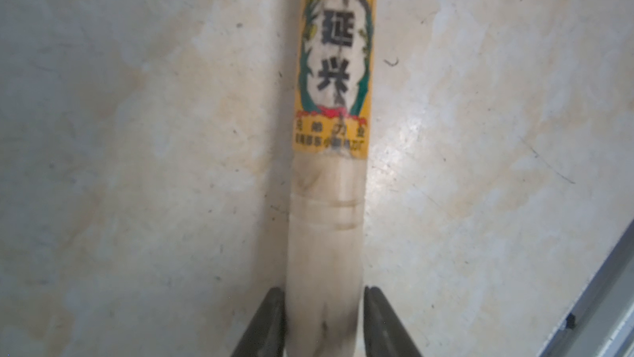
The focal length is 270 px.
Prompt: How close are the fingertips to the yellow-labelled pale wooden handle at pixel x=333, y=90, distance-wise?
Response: About 69mm

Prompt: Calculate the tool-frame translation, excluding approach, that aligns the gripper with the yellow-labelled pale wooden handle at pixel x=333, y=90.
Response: 4mm right / 68mm up

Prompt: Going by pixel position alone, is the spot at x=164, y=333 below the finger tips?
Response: Yes

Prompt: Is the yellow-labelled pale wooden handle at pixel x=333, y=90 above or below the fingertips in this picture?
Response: Above

